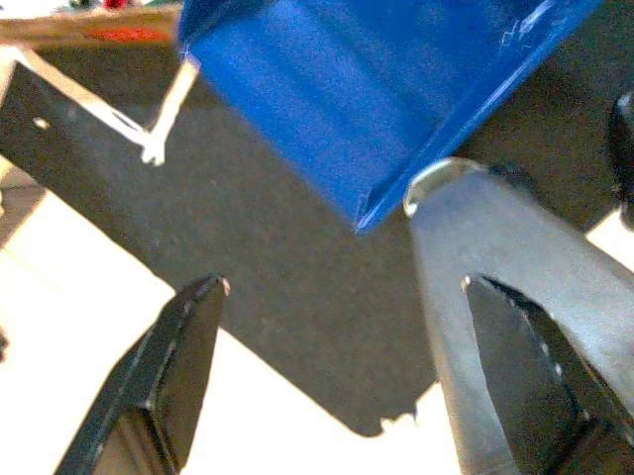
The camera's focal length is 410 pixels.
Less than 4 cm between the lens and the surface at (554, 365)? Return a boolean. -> false
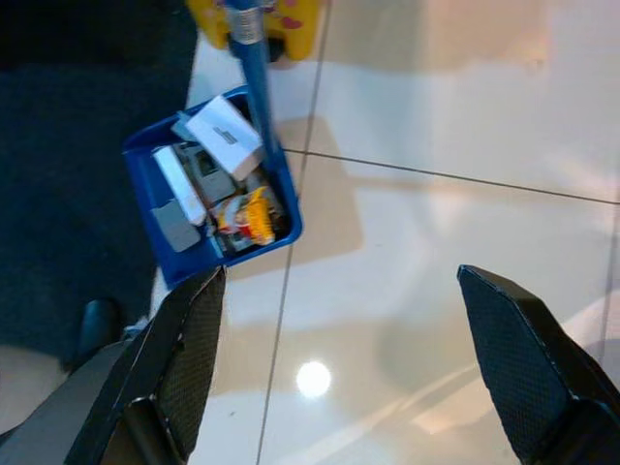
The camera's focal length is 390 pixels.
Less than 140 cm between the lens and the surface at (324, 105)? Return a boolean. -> true
